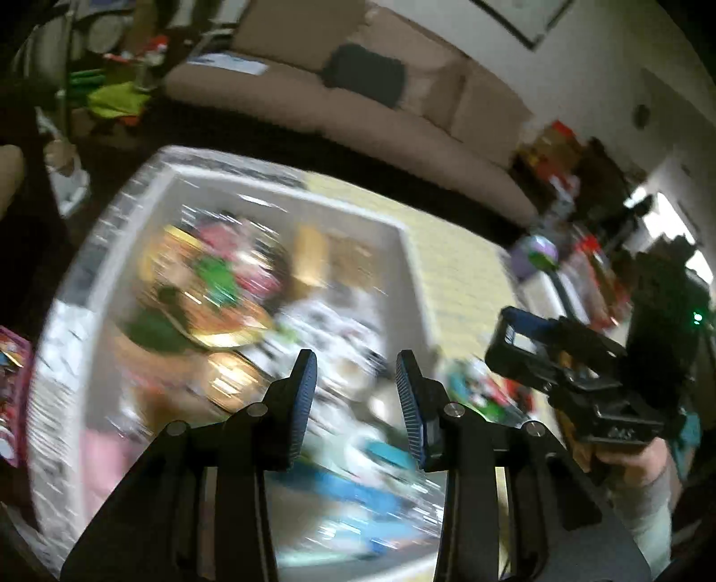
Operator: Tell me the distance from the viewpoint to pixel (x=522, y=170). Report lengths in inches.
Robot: 56.6 in
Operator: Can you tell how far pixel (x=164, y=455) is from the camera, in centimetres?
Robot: 5.7 cm
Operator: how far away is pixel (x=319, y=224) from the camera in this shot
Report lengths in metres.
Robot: 0.343 m
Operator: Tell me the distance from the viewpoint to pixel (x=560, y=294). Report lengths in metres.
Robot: 0.540 m
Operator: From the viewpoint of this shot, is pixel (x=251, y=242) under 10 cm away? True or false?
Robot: false
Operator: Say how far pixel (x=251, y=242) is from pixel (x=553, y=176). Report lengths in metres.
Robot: 2.256 m
